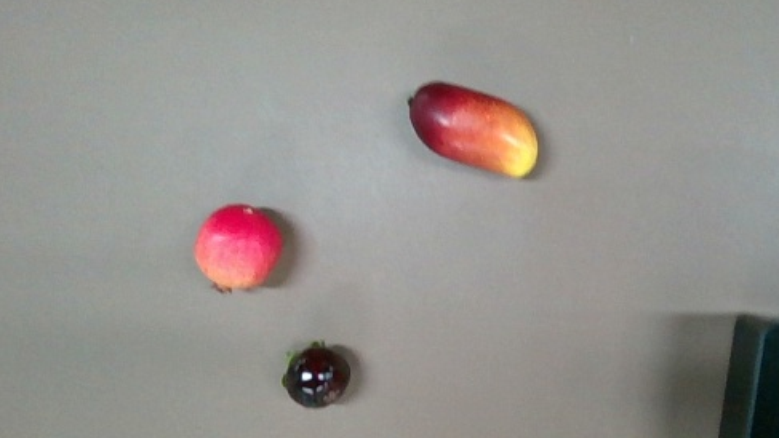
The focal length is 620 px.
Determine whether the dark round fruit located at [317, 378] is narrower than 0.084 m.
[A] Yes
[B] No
A
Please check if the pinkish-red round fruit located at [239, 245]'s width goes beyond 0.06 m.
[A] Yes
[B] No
A
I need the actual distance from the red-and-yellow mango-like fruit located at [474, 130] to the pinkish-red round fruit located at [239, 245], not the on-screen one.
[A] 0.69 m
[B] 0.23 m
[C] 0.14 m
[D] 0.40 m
B
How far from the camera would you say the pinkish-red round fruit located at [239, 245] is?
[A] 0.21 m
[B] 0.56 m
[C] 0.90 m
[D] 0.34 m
B
